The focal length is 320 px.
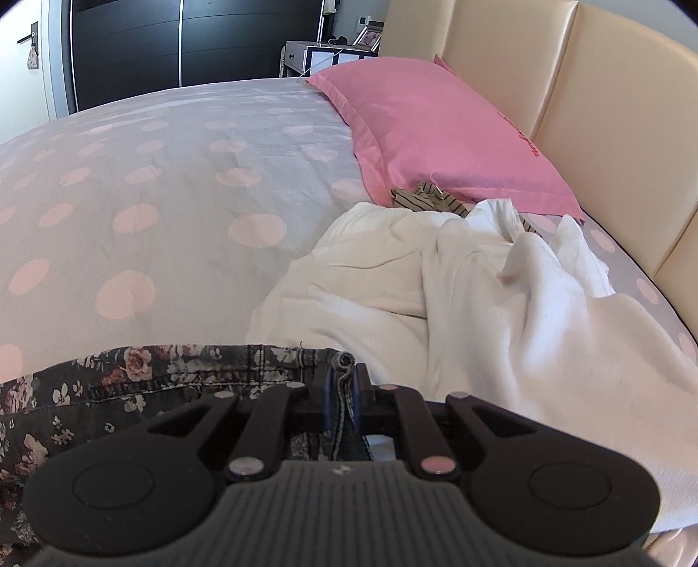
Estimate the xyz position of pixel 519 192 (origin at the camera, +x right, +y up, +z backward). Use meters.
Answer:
(0.302, 0.173, -0.482)

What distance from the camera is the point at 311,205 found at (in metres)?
0.408

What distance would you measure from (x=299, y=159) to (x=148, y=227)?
0.276 metres

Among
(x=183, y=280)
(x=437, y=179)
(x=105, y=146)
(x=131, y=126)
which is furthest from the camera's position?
(x=131, y=126)

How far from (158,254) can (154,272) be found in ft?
0.095

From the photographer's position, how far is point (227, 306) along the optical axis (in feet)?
0.911

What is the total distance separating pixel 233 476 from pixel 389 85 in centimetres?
76.9

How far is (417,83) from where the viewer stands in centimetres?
61.3

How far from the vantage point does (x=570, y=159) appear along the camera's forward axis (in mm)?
597

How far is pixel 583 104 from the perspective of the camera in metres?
0.508

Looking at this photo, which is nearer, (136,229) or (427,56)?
(136,229)

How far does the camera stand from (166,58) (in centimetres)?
138.6

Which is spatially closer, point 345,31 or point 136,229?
point 136,229

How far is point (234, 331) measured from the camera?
10.24 inches

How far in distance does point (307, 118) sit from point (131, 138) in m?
0.414

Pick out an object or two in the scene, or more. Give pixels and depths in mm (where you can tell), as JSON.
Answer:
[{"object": "striped garment", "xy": [425, 196], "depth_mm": 417}, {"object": "crumpled white garment", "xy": [480, 284]}, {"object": "cream headboard", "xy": [589, 87]}, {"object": "dark floral garment", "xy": [131, 375]}, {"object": "small cabinet", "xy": [314, 55], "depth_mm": 1156}, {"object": "pink pillow", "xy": [436, 122], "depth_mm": 509}]

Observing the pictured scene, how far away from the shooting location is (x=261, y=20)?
146.6 centimetres

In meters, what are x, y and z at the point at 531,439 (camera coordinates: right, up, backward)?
(0.042, -0.033, -0.058)
